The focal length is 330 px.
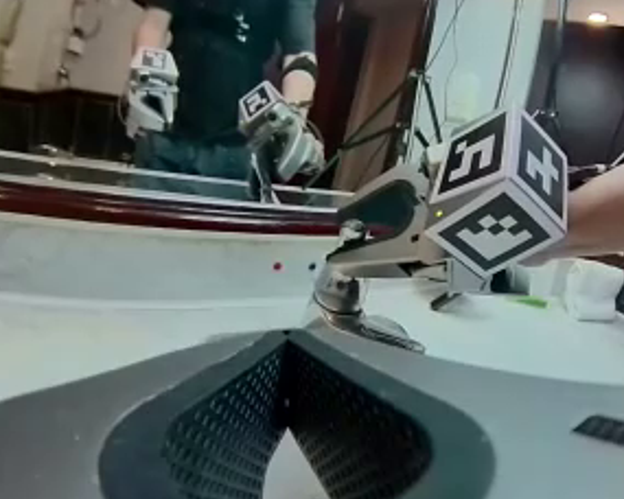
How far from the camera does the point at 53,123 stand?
1510 millimetres

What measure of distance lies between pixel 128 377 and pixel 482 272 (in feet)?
0.717

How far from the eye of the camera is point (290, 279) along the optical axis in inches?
17.62

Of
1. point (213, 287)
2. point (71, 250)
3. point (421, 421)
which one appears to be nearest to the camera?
point (421, 421)

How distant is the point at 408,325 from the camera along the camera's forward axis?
0.482 meters

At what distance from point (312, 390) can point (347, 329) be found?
0.234 meters

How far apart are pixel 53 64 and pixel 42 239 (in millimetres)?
1721

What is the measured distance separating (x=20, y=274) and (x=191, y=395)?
13.49 inches

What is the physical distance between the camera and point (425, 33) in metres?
0.740

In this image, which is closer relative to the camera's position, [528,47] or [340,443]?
[340,443]

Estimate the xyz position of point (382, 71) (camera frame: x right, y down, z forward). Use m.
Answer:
(0.474, -1.121, 1.887)

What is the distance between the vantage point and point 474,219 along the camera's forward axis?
18.8 cm

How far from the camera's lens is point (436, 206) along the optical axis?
20.5 centimetres

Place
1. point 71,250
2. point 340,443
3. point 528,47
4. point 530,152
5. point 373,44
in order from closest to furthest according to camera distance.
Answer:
point 340,443 → point 530,152 → point 71,250 → point 528,47 → point 373,44

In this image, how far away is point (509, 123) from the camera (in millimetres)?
176

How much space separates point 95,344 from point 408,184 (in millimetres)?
333

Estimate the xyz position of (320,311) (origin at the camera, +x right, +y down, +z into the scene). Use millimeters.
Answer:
(9, 65, 347)

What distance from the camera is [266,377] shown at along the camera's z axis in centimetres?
10.3

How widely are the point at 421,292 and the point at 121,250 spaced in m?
0.476

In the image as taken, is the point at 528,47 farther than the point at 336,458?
Yes

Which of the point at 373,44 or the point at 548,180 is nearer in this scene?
the point at 548,180

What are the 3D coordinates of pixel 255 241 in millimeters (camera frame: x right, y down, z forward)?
(-68, -8, 394)

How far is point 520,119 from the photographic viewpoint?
0.582 ft
